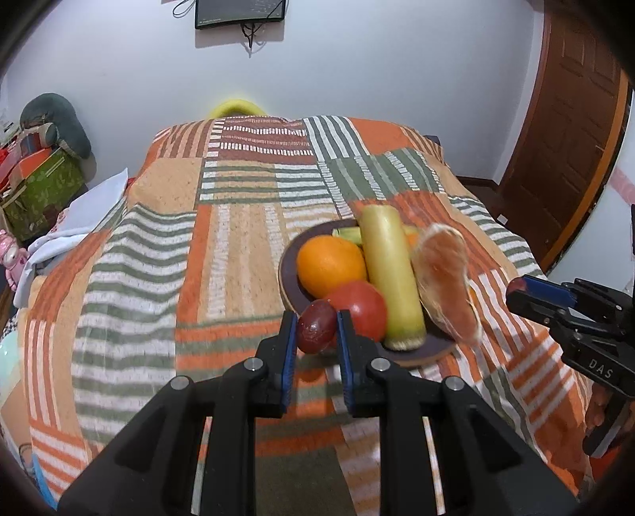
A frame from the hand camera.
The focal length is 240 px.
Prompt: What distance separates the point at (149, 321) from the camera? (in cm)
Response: about 17.7 centimetres

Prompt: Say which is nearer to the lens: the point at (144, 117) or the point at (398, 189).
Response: the point at (398, 189)

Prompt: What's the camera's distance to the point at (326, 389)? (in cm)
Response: about 16.4 centimetres

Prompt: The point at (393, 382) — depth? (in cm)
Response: about 6.9 centimetres

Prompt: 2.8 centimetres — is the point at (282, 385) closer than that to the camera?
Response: no

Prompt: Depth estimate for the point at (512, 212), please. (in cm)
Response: about 153.9 centimetres

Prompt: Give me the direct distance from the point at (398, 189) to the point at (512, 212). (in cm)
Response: about 190.8 centimetres

